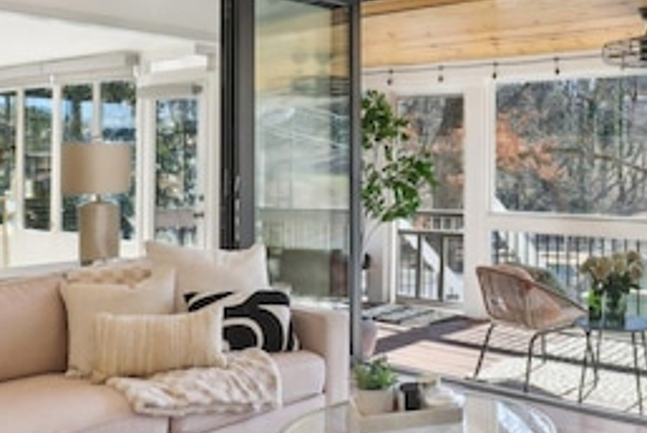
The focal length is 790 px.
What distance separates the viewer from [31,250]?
5595mm

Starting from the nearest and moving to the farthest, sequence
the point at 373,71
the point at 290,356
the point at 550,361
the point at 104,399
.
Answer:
the point at 104,399
the point at 290,356
the point at 550,361
the point at 373,71

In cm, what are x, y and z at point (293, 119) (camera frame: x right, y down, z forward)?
(-14, -55, 459)

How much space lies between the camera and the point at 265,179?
14.4 feet

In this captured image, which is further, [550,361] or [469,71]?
[469,71]

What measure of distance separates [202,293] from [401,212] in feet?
9.60

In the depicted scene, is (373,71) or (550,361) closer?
(550,361)

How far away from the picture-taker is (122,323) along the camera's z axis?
3.26m

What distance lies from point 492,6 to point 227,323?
290 cm

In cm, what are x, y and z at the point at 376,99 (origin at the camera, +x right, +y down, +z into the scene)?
(42, -88, 601)

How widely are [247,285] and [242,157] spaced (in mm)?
778

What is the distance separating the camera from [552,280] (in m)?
4.88

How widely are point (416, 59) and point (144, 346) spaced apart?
4725mm

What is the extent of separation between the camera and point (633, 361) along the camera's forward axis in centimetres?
526

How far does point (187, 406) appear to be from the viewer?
3049 mm

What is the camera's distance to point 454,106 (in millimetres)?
7463

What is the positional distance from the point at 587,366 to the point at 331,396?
2326 mm

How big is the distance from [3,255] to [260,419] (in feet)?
9.76

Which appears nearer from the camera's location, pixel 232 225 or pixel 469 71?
pixel 232 225

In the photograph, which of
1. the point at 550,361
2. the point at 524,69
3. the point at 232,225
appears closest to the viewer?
the point at 232,225

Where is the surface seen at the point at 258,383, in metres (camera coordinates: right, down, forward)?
(-0.23, 0.65, 3.23)

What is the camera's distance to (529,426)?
2645 mm

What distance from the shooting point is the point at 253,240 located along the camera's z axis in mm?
4239
